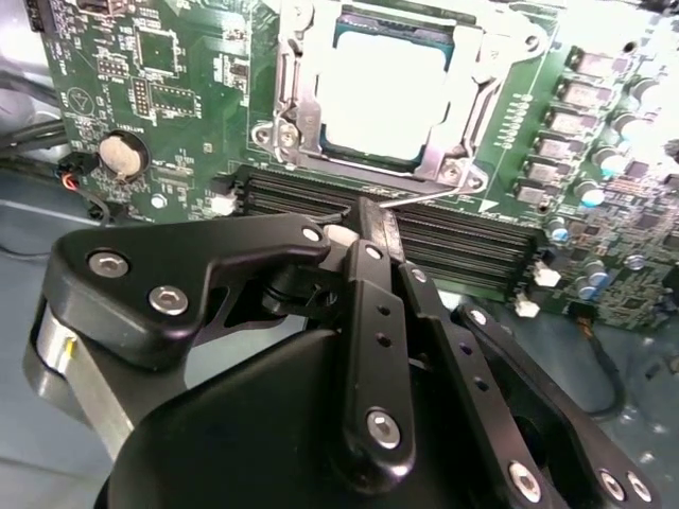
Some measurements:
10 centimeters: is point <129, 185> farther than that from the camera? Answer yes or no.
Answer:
Yes
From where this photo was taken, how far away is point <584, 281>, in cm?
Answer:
19.9 centimeters
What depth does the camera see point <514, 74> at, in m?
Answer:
0.154 meters
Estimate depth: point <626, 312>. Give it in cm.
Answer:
21.1 centimeters
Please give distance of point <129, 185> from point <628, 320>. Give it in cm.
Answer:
26.5 centimeters
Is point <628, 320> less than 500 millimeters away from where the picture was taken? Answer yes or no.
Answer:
Yes
